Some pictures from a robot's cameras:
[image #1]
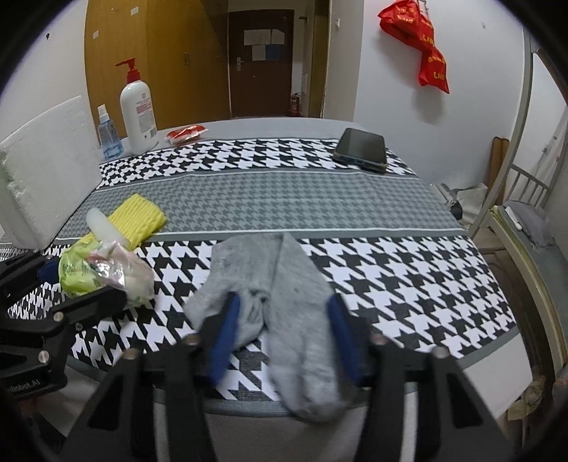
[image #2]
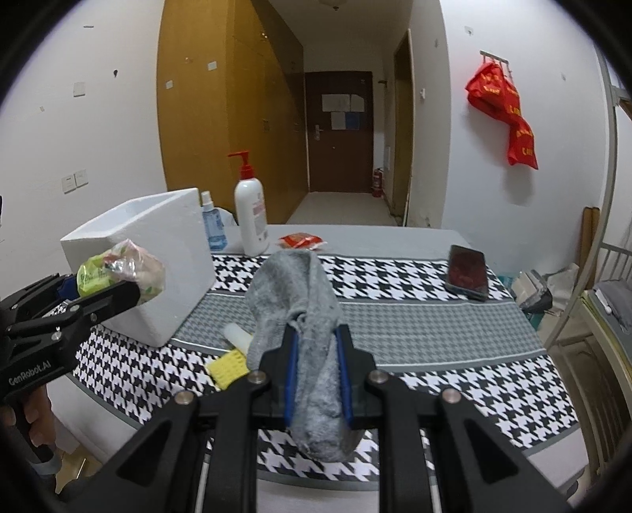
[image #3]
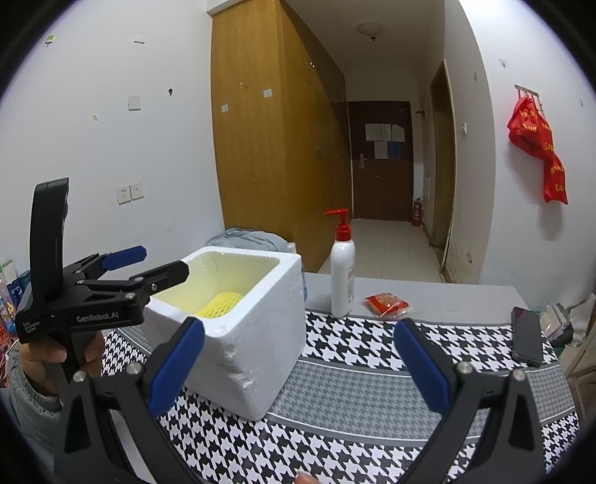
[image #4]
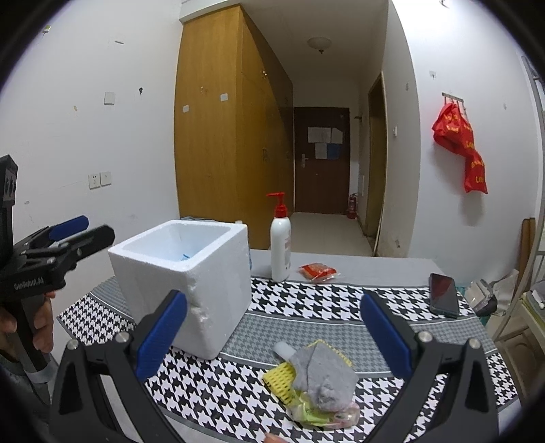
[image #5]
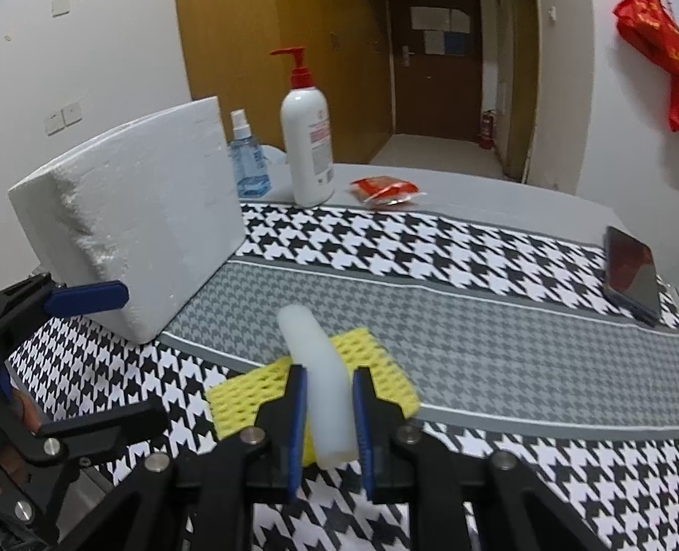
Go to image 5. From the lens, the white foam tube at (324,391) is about 119 millimeters away.
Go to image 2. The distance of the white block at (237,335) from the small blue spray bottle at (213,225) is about 296 millimeters.
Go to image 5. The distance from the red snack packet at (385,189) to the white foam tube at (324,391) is 285 millimeters.
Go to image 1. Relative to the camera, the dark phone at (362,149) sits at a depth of 291 millimeters.
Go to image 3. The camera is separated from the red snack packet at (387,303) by 405 millimeters.
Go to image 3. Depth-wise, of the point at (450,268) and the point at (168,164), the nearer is the point at (168,164).
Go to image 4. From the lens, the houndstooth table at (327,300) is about 403 millimeters away.
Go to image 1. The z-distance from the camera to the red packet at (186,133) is 325 millimeters.
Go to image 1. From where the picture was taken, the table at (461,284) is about 138 millimeters away.
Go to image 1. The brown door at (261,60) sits 2605 millimeters from the camera.
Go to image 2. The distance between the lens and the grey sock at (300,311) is 116 millimeters.
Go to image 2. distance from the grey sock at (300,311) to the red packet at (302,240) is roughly 340 millimeters
